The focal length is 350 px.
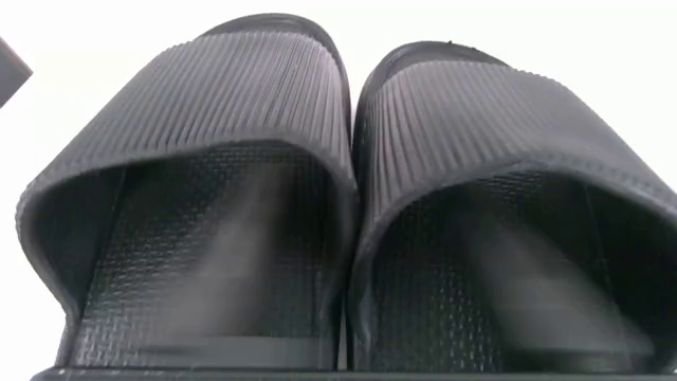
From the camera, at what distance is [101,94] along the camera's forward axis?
213mm

